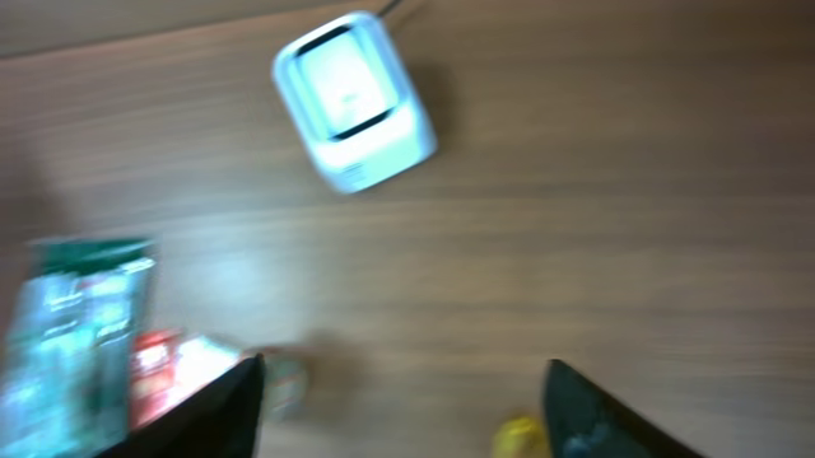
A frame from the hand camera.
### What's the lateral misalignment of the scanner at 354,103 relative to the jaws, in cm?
About 4.3 centimeters left.

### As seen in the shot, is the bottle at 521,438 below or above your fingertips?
In the shot, the bottle at 521,438 is below the fingertips.

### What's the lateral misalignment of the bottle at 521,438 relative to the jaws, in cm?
About 9.2 centimeters right.

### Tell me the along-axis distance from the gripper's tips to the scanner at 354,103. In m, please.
0.284 meters more.

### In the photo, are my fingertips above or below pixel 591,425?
In the photo, the fingertips are above pixel 591,425.

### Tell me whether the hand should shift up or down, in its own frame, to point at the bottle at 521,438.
It's down.

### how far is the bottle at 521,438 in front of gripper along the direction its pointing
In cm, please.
About 15.6 centimeters, forward only.

